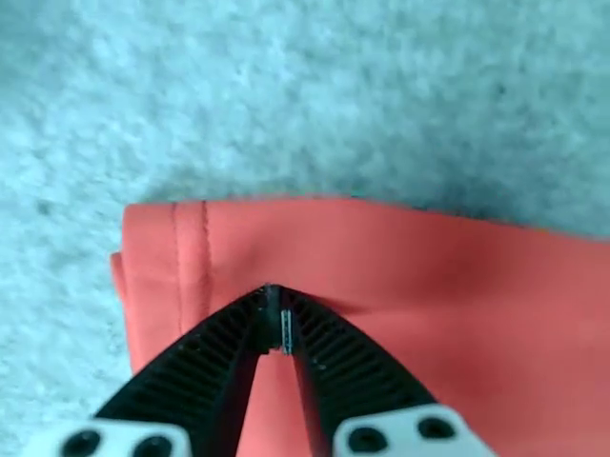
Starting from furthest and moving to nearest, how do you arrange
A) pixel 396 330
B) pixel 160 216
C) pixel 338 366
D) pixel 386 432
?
pixel 396 330 > pixel 160 216 > pixel 338 366 > pixel 386 432

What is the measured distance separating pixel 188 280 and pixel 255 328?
0.027m

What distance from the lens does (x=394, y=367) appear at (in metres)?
0.095

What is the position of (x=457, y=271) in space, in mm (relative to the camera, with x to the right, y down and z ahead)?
(52, 15, 141)

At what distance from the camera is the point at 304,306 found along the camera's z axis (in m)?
0.122

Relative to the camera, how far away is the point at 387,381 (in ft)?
0.299

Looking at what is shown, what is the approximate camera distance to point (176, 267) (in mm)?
128

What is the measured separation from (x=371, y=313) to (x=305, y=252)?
34mm

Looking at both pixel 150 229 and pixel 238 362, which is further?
pixel 150 229

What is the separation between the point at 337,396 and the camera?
88 mm

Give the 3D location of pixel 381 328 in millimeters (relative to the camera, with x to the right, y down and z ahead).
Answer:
(30, 36, 150)

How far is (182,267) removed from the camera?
5.04 inches

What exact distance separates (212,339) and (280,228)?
0.041 m

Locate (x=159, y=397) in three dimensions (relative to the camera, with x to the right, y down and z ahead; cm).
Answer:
(-2.7, 3.4, 8.7)

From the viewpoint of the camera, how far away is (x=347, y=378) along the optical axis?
9.2 centimetres

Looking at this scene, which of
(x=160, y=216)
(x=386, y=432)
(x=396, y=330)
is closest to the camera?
(x=386, y=432)

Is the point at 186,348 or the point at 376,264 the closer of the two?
the point at 186,348

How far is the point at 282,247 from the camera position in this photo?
0.134m

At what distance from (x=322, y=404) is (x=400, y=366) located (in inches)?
0.81

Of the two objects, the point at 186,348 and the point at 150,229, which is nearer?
the point at 186,348

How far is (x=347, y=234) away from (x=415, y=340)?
0.047m

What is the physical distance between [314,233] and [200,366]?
0.054 metres

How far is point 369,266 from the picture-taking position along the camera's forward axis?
13.9 centimetres
